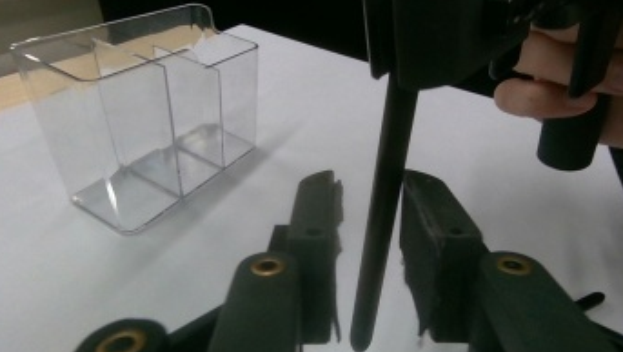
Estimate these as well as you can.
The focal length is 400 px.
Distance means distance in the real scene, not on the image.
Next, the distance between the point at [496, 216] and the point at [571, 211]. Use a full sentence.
The estimated distance from the point at [571, 211] to the point at [496, 216] is 7.0 cm.
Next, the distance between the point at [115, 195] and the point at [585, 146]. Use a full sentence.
The estimated distance from the point at [585, 146] to the point at [115, 195] is 24.3 cm.
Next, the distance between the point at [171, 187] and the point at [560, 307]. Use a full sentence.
The estimated distance from the point at [560, 307] to the point at [171, 187] is 23.4 cm.
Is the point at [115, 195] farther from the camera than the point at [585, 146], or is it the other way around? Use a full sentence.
Depth comparison of the point at [115, 195] and the point at [585, 146]: the farther is the point at [115, 195].
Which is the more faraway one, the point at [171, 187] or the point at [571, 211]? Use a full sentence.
Out of the point at [171, 187] and the point at [571, 211], the one further from the camera is the point at [571, 211].
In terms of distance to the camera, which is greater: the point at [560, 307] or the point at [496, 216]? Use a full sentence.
Between the point at [560, 307] and the point at [496, 216], the object deeper in the scene is the point at [496, 216].
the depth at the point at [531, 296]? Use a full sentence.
The estimated depth of the point at [531, 296] from the camera is 6.3 cm.
